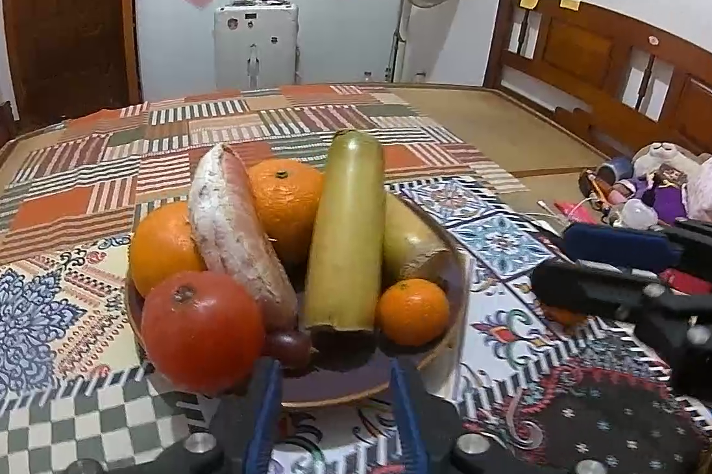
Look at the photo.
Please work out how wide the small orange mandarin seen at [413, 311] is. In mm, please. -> 36 millimetres wide.
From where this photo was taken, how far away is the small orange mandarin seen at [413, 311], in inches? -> Roughly 6.9 inches from the viewpoint.
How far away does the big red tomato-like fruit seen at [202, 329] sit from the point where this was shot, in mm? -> The big red tomato-like fruit seen at [202, 329] sits about 132 millimetres away.
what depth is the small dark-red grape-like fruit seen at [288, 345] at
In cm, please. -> 17.4 centimetres.
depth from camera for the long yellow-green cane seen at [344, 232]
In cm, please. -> That's 18.5 centimetres.
